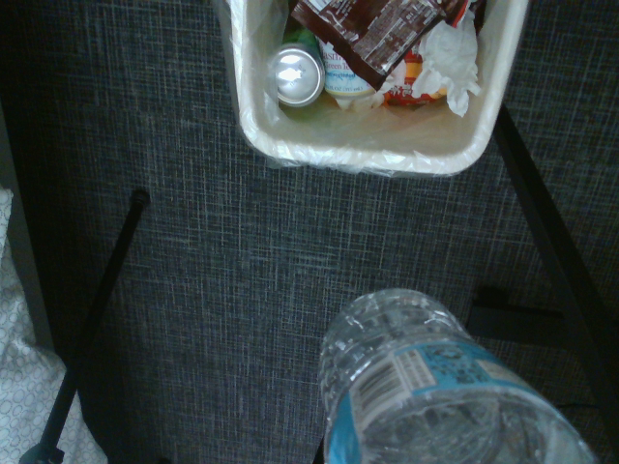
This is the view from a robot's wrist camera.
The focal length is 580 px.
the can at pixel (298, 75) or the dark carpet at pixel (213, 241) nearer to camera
the can
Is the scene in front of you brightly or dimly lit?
It is rather dimly lit, with the floor looking dark.
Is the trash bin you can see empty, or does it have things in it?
It has trash in it, including wrappers and crumpled tissue.
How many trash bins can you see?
Just one.
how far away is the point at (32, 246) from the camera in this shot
roughly 108.3 cm
